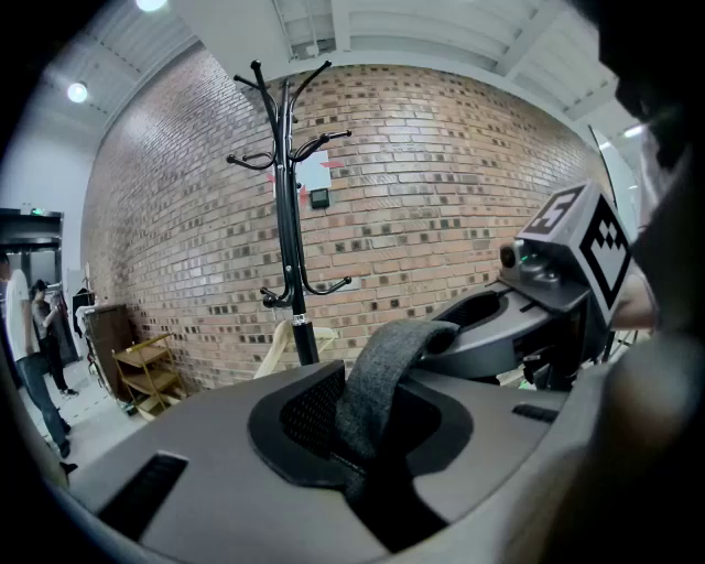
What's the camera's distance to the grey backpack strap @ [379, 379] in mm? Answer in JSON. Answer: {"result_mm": 83}
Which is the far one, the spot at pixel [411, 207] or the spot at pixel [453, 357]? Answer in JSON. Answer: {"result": "spot at pixel [411, 207]"}
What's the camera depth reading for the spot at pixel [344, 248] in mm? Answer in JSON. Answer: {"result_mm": 742}
